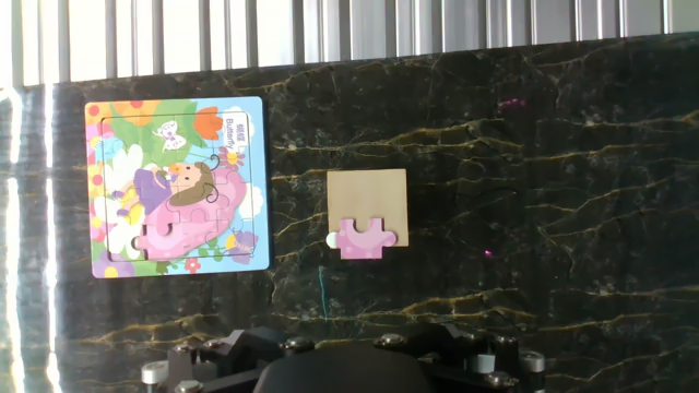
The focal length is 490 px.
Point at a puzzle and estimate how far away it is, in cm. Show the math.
Position in the image: (178, 173)
Edge pixels: (89, 191), (266, 182)
Span in the image = √((266 − 89)² + (191 − 182)²) = 177 px
Physical span ≈ 14.8 cm
Distance = focal length × physical span ÷ span in the image = 490 × 14.8 ÷ 177 = 41.0 cm
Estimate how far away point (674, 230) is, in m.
0.43
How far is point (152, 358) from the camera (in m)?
0.42
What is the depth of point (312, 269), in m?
0.43
